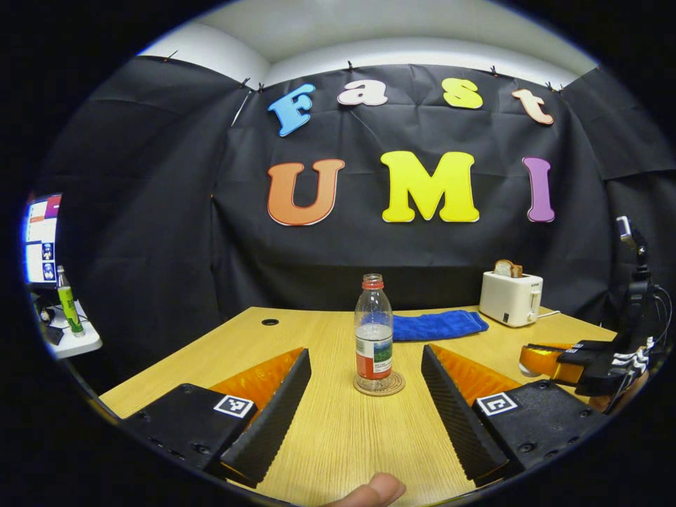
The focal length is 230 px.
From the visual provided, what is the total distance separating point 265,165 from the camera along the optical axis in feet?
2.44

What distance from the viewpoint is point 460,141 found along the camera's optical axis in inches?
24.37

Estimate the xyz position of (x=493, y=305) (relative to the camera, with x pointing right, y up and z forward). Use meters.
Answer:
(0.436, -0.169, 0.503)

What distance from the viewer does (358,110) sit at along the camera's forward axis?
0.68 m

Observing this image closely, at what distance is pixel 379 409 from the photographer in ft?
0.75

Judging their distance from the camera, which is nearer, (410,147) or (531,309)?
(531,309)

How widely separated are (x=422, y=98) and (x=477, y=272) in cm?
79.0

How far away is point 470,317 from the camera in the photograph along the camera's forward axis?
1.554 feet

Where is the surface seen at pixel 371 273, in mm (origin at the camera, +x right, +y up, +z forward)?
(101, -69, 667)

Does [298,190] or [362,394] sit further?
[298,190]

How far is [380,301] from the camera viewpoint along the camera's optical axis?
0.27m

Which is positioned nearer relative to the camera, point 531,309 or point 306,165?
point 531,309

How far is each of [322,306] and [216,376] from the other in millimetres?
462

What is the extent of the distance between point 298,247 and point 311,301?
20.4cm

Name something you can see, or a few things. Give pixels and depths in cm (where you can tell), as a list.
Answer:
- round coaster (379, 384): 27.2 cm
- water bottle (373, 331)

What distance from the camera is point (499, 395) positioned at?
5.4cm

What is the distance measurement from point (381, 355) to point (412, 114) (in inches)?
33.80

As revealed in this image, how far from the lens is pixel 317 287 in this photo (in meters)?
0.71
